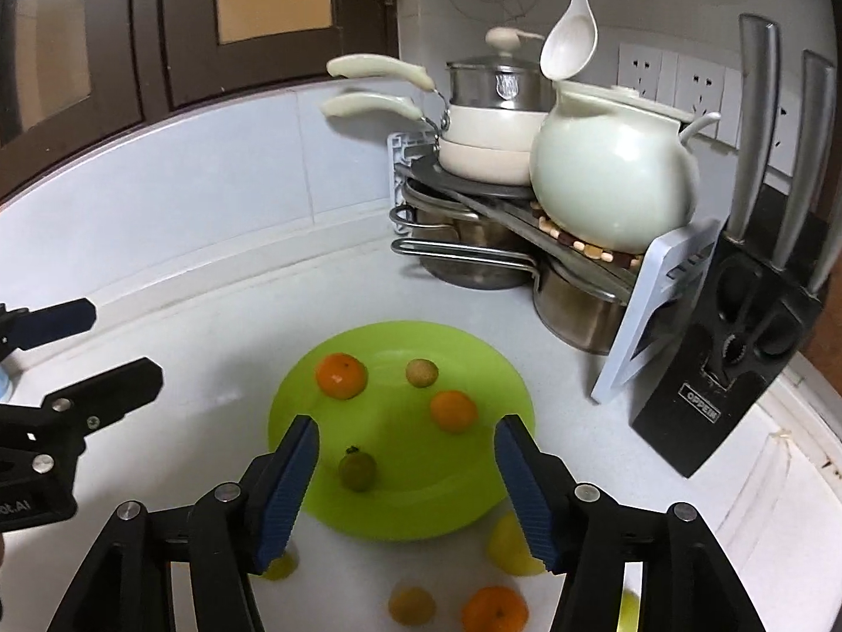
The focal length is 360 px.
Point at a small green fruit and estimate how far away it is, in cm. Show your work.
Location: (357, 470)
Edges: (339, 461), (375, 481)
Size in the image = sqrt((375 - 339)**2 + (481 - 461)**2) = 41 px
Actual size ~ 2.9 cm
Distance = focal length * actual size / size in the image = 360 * 2.9 / 41 = 25.5 cm
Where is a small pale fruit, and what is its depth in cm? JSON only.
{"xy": [422, 373], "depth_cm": 31.4}
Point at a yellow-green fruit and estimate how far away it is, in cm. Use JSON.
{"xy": [510, 548], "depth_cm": 18.0}
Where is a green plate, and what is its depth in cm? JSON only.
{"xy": [494, 383], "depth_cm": 31.2}
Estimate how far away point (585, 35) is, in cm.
24.5
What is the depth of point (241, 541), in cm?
6.1
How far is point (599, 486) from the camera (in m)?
0.239
